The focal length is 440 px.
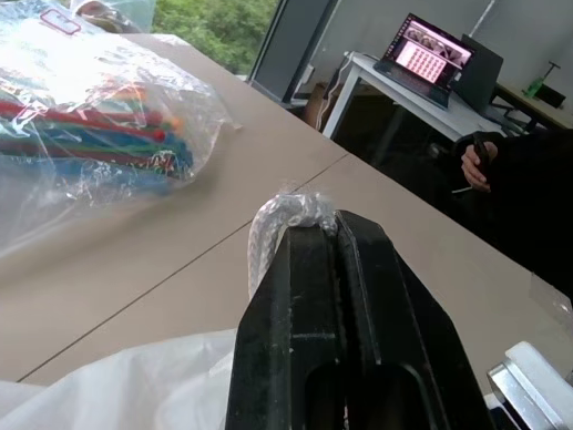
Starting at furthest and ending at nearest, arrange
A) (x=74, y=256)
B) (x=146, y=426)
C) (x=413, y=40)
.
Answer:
(x=413, y=40) → (x=74, y=256) → (x=146, y=426)

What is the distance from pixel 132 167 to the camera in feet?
1.23

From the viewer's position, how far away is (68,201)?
32.2cm

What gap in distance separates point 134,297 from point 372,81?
1052 mm

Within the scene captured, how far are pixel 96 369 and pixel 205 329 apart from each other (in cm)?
8.3

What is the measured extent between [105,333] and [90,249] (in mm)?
71

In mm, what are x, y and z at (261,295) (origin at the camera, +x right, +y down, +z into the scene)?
(-4, 13, 71)

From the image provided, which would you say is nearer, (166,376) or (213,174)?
(166,376)

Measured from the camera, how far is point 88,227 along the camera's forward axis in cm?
32.4

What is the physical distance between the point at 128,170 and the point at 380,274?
1.112 ft

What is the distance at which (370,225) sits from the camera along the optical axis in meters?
0.09

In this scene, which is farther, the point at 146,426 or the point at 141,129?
the point at 141,129

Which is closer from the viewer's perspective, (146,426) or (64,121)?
(146,426)

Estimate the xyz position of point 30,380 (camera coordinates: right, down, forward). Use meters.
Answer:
(-0.130, 0.085, 0.224)

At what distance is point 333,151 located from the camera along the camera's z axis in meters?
0.66

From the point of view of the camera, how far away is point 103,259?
1.011 feet

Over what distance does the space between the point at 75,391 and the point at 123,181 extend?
0.19m

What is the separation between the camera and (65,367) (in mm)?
237

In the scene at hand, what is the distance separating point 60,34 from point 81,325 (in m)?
0.37

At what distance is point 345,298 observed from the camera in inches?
2.76

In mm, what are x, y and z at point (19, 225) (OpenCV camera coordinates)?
(-177, 7, 290)

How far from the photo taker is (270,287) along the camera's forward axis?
0.07 meters

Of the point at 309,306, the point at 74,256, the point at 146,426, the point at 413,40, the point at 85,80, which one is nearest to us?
the point at 309,306
